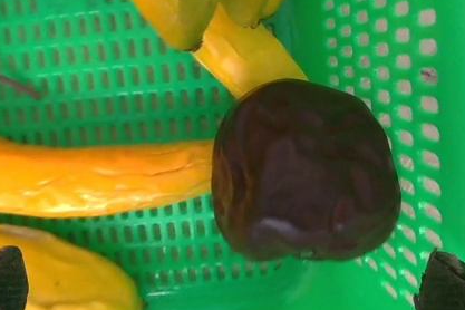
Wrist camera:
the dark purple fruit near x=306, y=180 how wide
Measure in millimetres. 54 millimetres
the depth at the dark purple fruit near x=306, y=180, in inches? 4.7 inches
